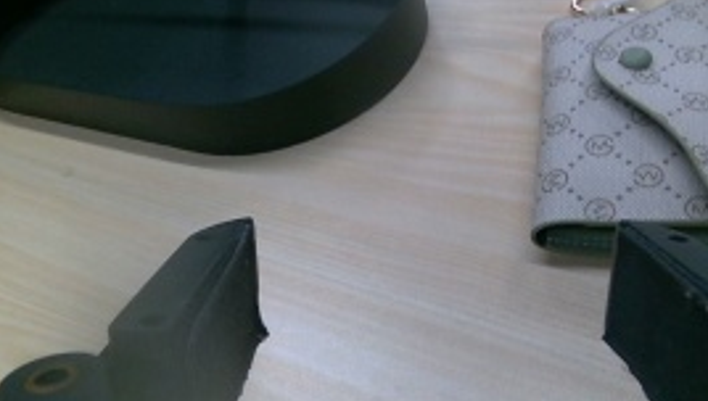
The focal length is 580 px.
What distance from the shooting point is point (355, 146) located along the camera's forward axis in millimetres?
238

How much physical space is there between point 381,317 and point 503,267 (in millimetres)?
43

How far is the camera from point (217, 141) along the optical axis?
0.25 m

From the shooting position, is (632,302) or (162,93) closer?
(632,302)

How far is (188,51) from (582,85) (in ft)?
0.69

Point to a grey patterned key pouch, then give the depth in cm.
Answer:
[645,125], 17.6 cm

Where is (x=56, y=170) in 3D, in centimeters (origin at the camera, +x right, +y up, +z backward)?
(-14.1, 1.4, -28.1)

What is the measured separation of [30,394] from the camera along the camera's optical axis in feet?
0.21

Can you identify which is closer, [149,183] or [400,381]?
[400,381]

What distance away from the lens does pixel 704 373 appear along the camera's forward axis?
7.0cm

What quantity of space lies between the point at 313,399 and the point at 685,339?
4.79 inches

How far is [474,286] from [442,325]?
1.7cm

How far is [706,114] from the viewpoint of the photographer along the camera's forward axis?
6.66 inches

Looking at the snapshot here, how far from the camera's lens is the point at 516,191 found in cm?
20.2

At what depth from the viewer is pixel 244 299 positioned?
9.4cm

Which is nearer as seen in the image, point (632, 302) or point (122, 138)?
point (632, 302)

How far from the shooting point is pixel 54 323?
0.721ft

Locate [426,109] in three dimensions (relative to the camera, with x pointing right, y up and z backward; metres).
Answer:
(0.031, 0.038, -0.241)
